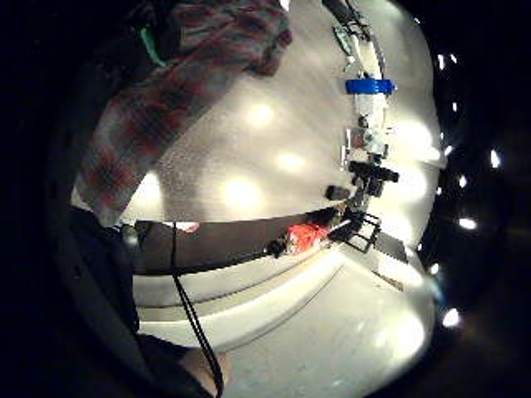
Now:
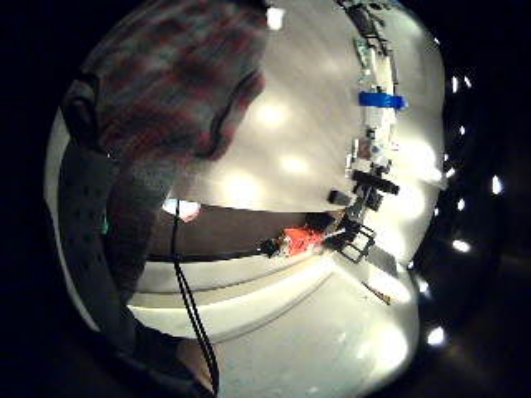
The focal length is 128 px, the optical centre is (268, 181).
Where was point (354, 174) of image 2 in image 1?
[350, 166]
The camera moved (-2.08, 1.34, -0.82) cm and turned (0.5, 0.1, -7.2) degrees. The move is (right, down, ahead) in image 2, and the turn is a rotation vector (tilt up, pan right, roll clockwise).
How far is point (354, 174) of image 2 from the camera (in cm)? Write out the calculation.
In image 1: (350, 166)
Lens distortion: too large to triangulate
Depth by eye ≈ 53.1 cm
